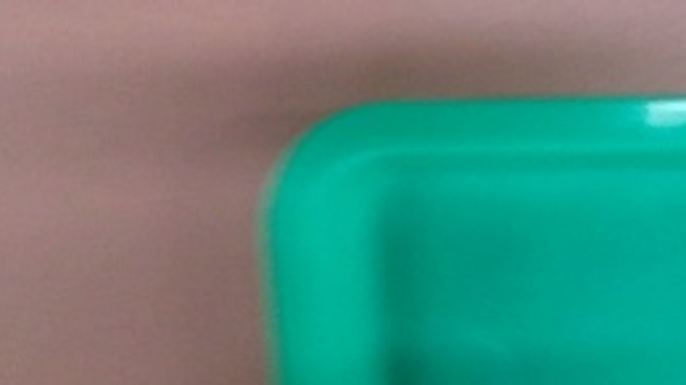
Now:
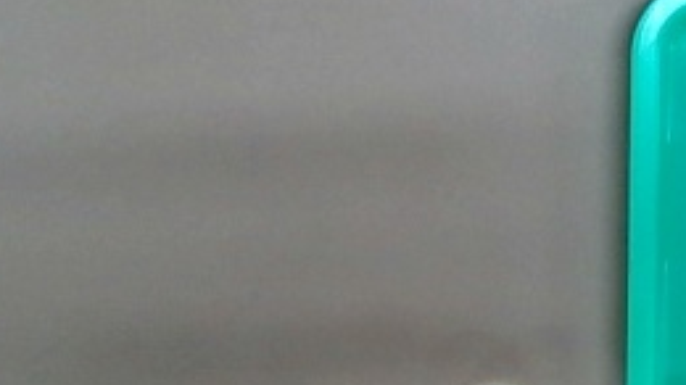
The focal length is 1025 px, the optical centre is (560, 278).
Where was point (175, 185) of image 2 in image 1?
out of view
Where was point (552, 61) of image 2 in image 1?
[168, 234]
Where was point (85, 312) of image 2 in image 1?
out of view
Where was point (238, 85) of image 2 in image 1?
out of view
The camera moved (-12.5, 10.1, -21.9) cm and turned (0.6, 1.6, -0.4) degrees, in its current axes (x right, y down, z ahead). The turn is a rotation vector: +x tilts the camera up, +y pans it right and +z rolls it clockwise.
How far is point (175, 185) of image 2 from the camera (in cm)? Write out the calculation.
Match in image 1: out of view, so can't triangulate
Depth ~ 53.8 cm
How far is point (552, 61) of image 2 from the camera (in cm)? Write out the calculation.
Match in image 1: (168, 234)
Lens distortion: small
Corrected for the turn = (168, 234) rotated by (-0.6, -1.6, 0.4) degrees = (135, 241)
Disparity in x = 135 - 552 = -417 px
Pixels from centre = 135 - 560 = -425 px
Depth = (focal length * move right - pixels from centre * move ahead) / disparity = (1025 * (-12.5) - (-425) * (-21.9)) / (-417) = (-12812.5 - 9307.5) / (-417) = -22120 / (-417) = 53.0 cm
